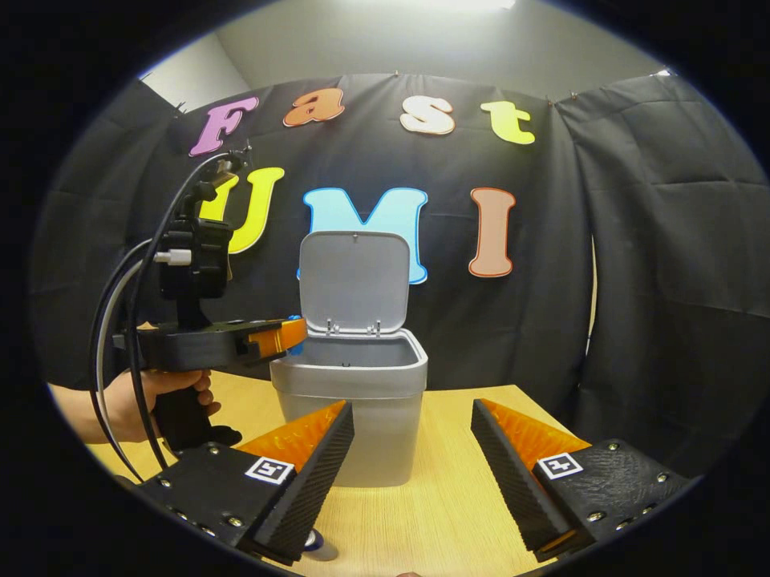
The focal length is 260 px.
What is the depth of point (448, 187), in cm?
64.3
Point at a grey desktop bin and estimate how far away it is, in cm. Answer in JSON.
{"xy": [354, 301], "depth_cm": 43.4}
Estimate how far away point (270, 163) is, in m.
0.58
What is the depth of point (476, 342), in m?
0.74
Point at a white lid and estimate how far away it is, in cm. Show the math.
Location: (354, 261)
Endpoints: (299, 280), (408, 283)
Size in pixels = sqrt((408 - 299)**2 + (283 - 280)**2) = 109 px
Real size ~ 18.7 cm
Distance from the camera = focal length * real size / size in pixels = 260 * 18.7 / 109 = 44.6 cm
